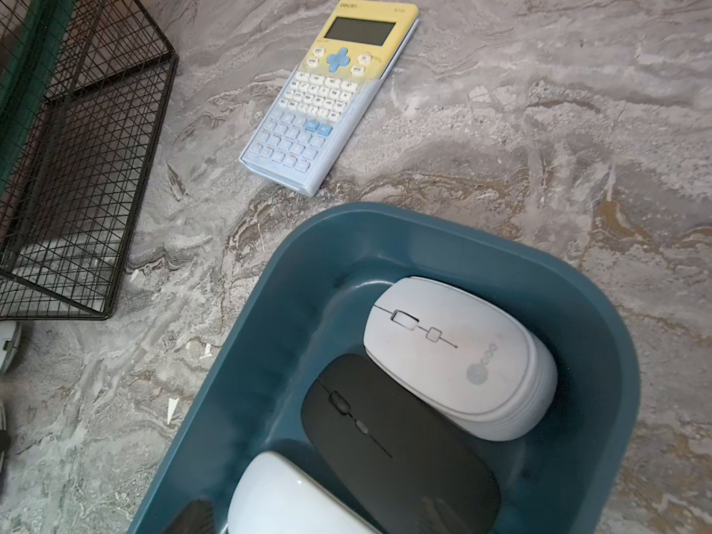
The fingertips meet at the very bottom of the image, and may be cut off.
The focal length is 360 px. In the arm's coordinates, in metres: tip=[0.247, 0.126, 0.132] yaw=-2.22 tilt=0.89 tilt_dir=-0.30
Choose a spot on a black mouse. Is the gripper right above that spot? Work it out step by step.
Black mouse: at (393, 449)
Where the gripper would land: (395, 490)
Gap right in the picture ≈ 0.000 m
Gap up in the picture ≈ 0.019 m
Picture right, in the arm's axes = (cos(yaw), sin(yaw)) = (cos(-2.22), sin(-2.22)) = (-0.605, -0.797)
Picture up, in the arm's axes = (-sin(yaw), cos(yaw)) = (0.797, -0.605)
Move = gap right · picture right + gap up · picture up = 0.000 · (-0.605, -0.797) + 0.019 · (0.797, -0.605) = (0.015, -0.011) m
Goal = tip + move = (0.247, 0.126) + (0.015, -0.011) = (0.262, 0.115) m
Distance to move = √(0.015² + (-0.011)²) = 0.019 m
Lined up (within 0.02 m)? 0.019 < 0.02, so yes
